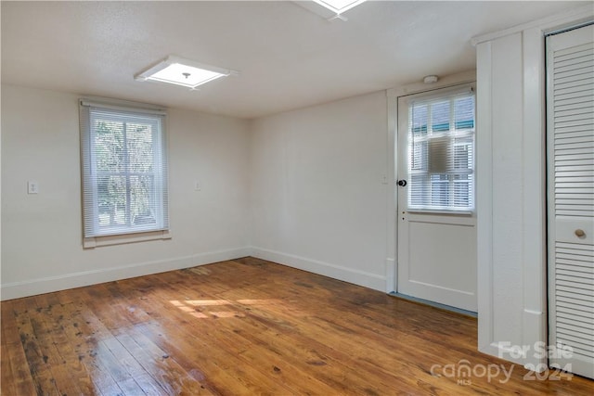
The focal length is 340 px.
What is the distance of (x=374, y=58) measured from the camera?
2768 millimetres

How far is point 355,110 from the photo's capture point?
4004 mm

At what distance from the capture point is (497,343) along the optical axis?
2.33 metres

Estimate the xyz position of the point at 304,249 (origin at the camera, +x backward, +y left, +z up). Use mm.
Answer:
(-4711, -110, -727)

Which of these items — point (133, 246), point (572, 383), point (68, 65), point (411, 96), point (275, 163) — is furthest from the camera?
point (275, 163)

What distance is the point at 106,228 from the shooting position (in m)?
4.11

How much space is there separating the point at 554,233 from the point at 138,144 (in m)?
4.40

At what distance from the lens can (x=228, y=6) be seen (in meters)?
1.92

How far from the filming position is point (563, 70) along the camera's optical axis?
2090mm

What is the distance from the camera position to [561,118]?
6.91 ft

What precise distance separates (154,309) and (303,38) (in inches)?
109

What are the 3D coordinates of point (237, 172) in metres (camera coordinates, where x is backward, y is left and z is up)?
(-5.41, 0.96, 0.42)

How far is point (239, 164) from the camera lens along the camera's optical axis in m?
5.44

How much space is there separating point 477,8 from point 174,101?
11.4ft

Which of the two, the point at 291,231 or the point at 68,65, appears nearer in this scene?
the point at 68,65

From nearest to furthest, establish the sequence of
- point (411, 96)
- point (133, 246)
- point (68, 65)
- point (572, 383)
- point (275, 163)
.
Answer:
point (572, 383) < point (68, 65) < point (411, 96) < point (133, 246) < point (275, 163)

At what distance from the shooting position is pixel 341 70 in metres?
3.04

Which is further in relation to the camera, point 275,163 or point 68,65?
point 275,163

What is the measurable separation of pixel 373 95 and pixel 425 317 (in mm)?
2380

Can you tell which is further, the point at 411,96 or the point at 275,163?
the point at 275,163

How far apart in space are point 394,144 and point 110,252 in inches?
143

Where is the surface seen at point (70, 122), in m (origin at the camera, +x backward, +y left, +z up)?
(-3.83, 2.58, 0.86)

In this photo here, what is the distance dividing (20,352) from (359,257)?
3195 millimetres
